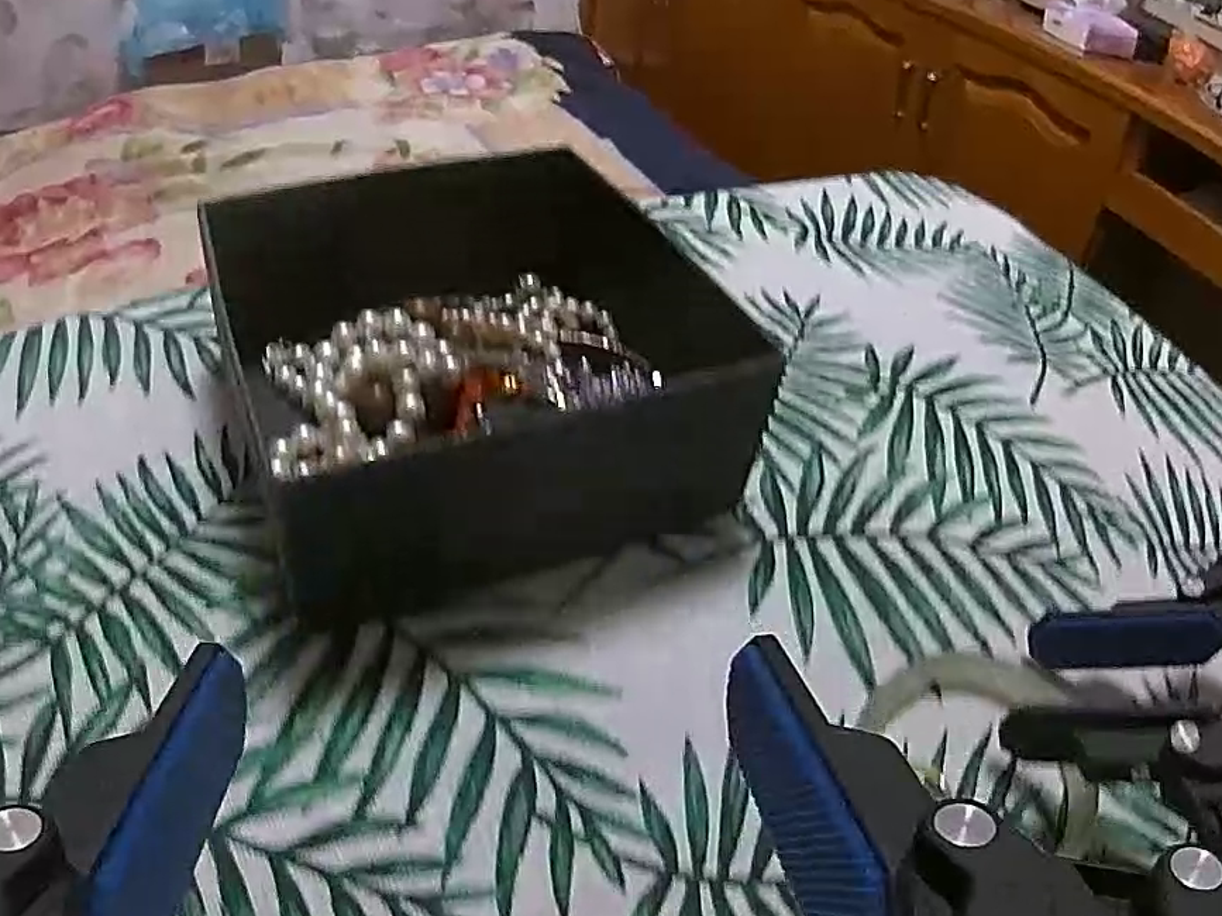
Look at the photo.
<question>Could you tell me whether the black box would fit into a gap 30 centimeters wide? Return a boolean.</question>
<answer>True</answer>
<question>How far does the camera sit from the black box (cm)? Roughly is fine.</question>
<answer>19</answer>
